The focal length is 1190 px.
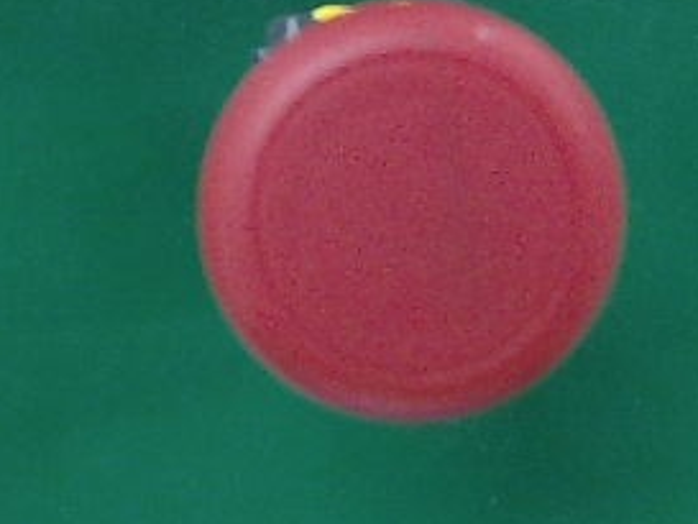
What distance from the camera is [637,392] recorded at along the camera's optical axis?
0.186 metres

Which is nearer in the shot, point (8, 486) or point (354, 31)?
point (354, 31)

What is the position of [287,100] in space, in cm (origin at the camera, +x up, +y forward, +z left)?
(2.1, 15.3, 0.8)

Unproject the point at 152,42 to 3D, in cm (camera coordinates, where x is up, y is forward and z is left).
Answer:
(3.2, 17.1, 2.9)

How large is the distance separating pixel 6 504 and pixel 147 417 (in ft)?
0.083

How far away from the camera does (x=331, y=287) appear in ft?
0.502

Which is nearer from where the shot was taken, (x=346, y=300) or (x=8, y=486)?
(x=346, y=300)

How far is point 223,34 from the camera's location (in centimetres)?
17.2

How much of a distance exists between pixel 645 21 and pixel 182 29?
0.068m

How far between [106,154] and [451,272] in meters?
0.055

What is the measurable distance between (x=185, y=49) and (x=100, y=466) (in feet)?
0.211

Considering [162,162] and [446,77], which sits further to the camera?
[162,162]

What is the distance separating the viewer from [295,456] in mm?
184

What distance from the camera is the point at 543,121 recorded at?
6.09 inches

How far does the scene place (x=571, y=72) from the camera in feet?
0.532

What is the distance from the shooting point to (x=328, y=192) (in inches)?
5.99

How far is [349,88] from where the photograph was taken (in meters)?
0.151

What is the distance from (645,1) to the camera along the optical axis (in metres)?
0.176

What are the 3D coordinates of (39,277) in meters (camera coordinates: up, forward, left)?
(-0.002, 0.175, 0.046)

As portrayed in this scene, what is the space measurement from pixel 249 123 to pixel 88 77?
1.23 inches

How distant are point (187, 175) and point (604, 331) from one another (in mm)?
67
